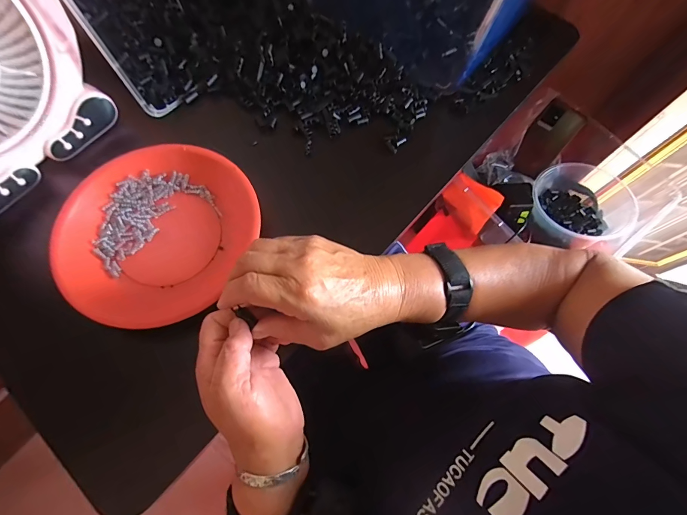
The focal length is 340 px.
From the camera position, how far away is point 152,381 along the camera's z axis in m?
0.451

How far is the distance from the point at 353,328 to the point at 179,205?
0.246 metres

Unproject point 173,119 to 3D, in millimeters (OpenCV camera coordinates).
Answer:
(-217, -176, 437)

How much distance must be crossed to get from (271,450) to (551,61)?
0.574m

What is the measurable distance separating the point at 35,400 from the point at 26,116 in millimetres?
287

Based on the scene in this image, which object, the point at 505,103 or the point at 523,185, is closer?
the point at 505,103

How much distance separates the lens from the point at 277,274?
243 mm

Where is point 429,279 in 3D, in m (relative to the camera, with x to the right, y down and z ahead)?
(0.072, 0.018, 0.287)

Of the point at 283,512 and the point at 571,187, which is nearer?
the point at 283,512

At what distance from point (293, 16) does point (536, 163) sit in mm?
544

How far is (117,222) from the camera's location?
0.363m

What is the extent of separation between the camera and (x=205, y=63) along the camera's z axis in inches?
16.99

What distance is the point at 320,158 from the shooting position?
424 mm

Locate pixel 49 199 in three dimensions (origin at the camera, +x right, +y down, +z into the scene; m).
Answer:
(-0.365, -0.073, 0.425)

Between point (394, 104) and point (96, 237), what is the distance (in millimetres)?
370

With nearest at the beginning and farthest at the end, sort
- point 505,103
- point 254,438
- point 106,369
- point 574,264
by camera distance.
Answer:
point 254,438 → point 574,264 → point 106,369 → point 505,103

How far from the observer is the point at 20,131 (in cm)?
35.1

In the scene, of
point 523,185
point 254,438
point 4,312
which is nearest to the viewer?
point 254,438

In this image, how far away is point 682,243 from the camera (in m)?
0.887

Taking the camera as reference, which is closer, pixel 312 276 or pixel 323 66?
pixel 312 276

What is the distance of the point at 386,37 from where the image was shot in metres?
0.464

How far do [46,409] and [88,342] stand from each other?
78mm

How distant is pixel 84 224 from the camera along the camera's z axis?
13.86 inches
